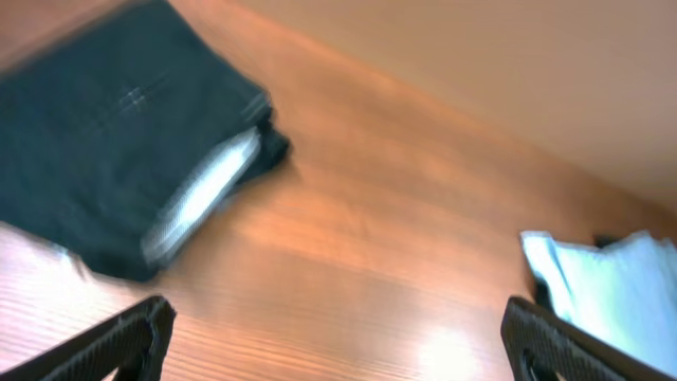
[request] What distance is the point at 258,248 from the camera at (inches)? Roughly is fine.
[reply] Its depth is about 19in.
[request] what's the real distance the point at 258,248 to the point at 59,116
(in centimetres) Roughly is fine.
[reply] It's about 26cm.
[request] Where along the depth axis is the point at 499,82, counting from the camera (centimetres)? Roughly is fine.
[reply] Looks like 62cm.
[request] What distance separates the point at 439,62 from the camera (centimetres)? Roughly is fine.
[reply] Roughly 61cm from the viewpoint.
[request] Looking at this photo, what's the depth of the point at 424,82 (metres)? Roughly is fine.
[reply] 0.66m from the camera.
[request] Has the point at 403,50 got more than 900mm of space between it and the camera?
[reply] no
